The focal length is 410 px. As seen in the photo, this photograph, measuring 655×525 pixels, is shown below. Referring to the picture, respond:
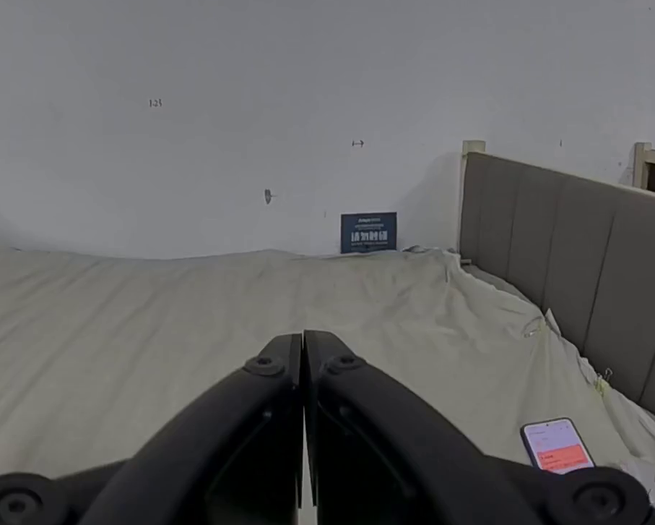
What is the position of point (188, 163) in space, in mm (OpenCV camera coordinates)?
(-415, -281, 1144)

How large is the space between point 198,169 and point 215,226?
18.1cm

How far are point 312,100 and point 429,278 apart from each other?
598 mm

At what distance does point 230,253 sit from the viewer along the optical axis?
1.22 meters

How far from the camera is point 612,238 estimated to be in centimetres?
55.0

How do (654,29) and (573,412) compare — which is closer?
(573,412)

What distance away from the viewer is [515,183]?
85.5 cm

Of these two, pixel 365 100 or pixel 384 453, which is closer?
pixel 384 453

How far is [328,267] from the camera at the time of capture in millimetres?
1125

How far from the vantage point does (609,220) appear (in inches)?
21.97

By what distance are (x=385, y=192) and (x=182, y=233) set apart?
638 mm

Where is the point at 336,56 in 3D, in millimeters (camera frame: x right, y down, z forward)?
(31, -590, 1082)

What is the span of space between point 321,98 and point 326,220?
36.7cm

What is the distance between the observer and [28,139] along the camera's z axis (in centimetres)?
105.4

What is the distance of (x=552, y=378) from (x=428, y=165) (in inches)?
31.92

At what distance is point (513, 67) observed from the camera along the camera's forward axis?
1146mm

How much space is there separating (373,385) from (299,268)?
3.383 ft

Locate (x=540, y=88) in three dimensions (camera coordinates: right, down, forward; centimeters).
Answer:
(73.4, -54.6, 118.0)

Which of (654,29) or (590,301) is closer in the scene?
(590,301)

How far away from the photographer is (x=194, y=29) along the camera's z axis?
1.00 m

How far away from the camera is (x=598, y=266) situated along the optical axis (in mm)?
587

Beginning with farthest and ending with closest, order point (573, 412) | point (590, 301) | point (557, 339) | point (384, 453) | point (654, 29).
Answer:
point (654, 29) → point (557, 339) → point (590, 301) → point (573, 412) → point (384, 453)

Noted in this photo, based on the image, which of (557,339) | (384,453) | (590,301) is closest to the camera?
(384,453)
